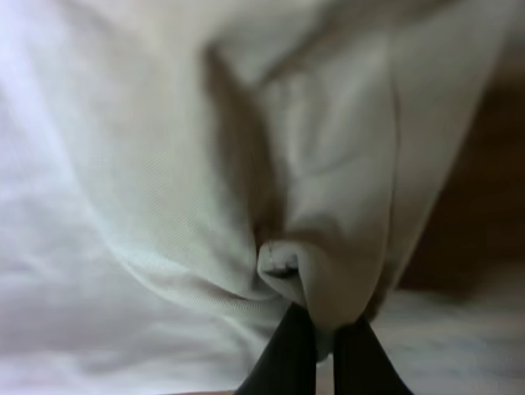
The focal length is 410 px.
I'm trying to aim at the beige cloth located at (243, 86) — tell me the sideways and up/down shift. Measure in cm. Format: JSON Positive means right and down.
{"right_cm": -2.1, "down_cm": -4.8}

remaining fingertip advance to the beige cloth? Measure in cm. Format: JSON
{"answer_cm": 3.2}

